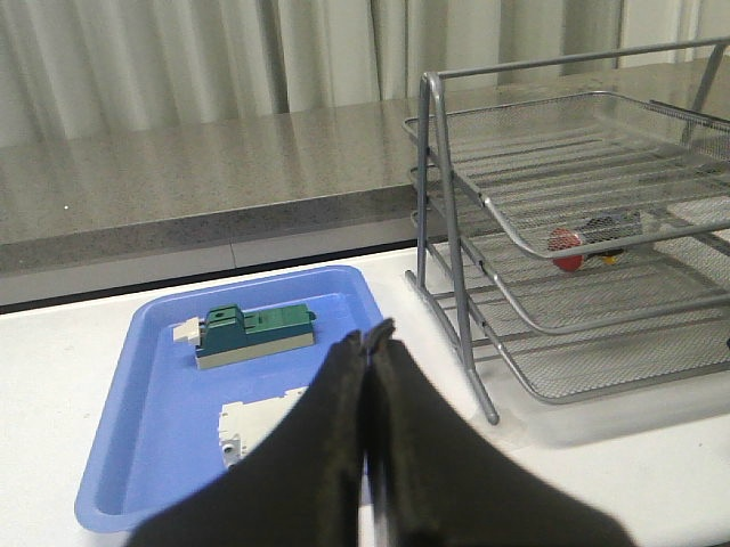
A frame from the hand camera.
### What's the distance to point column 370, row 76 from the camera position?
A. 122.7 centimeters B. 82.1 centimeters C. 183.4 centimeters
A.

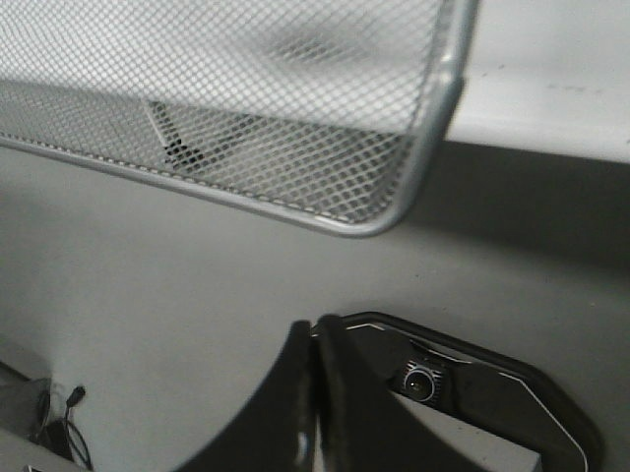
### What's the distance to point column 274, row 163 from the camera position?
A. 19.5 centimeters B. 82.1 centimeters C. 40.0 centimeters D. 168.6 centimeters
A.

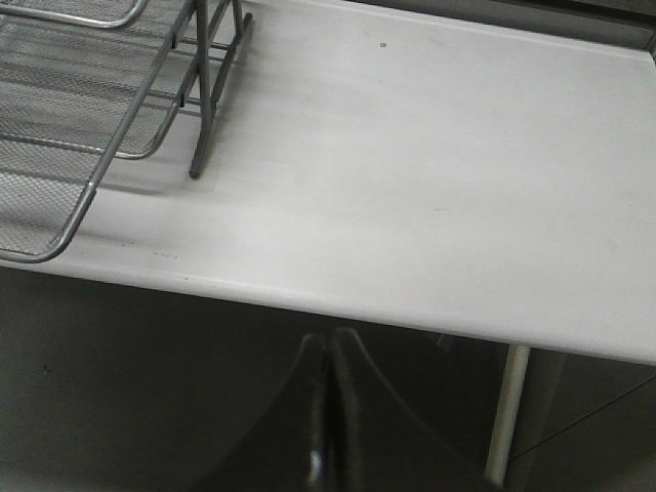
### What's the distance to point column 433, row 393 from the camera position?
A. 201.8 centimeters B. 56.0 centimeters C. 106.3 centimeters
C.

